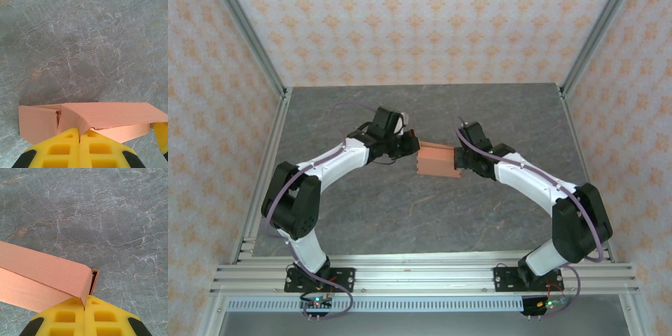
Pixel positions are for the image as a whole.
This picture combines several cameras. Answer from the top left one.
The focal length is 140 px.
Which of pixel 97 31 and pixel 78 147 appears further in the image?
pixel 97 31

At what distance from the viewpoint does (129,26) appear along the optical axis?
361 millimetres

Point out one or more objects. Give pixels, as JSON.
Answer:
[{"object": "box", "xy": [113, 117]}]

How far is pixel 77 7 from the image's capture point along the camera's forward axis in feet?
0.816

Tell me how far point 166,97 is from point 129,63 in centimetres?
26.2

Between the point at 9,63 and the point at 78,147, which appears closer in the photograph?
the point at 78,147

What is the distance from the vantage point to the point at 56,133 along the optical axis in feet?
0.384

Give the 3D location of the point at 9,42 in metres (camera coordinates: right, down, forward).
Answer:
(-0.097, -0.054, 0.174)

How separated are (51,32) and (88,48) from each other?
78 millimetres

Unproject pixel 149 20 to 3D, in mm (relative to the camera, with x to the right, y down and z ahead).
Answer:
(205, -197, 436)

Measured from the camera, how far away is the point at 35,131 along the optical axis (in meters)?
0.146

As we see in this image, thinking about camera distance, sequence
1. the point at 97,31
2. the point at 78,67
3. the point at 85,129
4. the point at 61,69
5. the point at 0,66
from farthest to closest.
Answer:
the point at 97,31, the point at 78,67, the point at 61,69, the point at 0,66, the point at 85,129

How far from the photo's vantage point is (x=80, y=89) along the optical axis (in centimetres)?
25.0

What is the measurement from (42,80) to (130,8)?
1.014ft

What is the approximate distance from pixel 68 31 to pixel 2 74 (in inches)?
5.08

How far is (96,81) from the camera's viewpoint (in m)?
0.278

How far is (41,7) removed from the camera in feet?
0.668

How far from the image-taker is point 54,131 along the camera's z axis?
119mm
